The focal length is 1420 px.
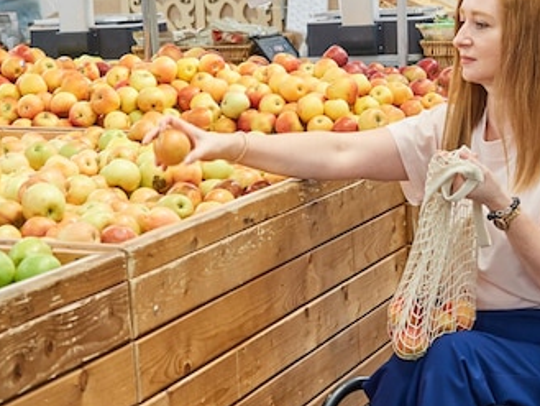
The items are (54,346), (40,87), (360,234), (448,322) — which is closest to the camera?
(54,346)

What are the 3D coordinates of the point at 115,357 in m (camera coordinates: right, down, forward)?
(-0.27, 0.27, 2.48)

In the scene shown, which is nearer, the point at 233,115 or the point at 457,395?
the point at 457,395

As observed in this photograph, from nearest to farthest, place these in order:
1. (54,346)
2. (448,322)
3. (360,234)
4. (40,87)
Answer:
(54,346), (448,322), (360,234), (40,87)

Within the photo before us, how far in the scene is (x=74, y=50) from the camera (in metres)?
6.15

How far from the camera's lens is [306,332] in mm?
3237

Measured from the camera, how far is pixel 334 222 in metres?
3.37

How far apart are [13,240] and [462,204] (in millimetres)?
845

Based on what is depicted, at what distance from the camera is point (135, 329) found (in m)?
2.54

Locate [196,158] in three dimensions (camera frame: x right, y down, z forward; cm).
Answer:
(-15, -9, 299)

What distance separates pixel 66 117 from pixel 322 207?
1.16m

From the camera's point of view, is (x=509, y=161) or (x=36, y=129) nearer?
(x=509, y=161)

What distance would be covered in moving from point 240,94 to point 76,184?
85cm

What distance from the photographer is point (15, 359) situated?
87.3 inches

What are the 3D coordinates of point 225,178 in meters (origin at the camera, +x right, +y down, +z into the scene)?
(-0.10, -0.06, 3.25)

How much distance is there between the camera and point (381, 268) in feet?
12.1

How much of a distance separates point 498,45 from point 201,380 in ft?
2.93

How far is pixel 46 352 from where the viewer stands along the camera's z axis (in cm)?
230

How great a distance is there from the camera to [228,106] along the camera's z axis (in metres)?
3.81

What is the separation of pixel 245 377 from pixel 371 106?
116cm

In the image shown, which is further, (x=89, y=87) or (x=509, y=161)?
(x=89, y=87)

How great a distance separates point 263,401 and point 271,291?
0.23m

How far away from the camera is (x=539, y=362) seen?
273cm
